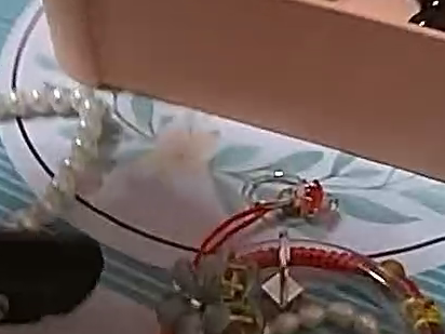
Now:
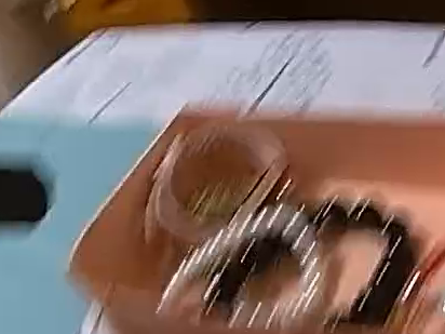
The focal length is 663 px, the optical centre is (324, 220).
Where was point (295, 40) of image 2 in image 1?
out of view
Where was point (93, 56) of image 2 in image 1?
out of view
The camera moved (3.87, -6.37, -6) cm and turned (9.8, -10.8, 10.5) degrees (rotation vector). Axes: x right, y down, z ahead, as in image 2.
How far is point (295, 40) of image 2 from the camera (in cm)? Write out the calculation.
Match in image 1: out of view, so can't triangulate
Depth: about 48.5 cm
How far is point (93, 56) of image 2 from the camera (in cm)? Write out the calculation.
Match in image 1: out of view, so can't triangulate
Depth: about 54.6 cm
